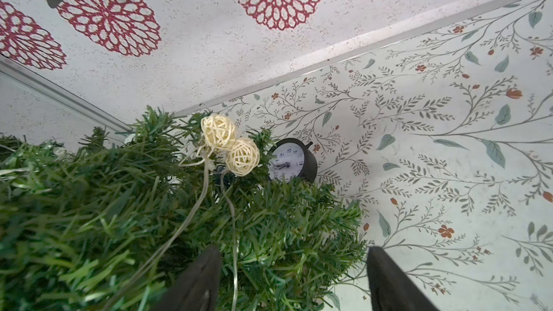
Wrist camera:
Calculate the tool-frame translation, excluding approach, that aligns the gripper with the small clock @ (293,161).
Left 3 mm, then down 115 mm
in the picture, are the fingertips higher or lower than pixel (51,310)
Higher
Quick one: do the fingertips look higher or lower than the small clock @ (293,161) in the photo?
Lower
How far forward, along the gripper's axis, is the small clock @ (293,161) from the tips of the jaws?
250 mm
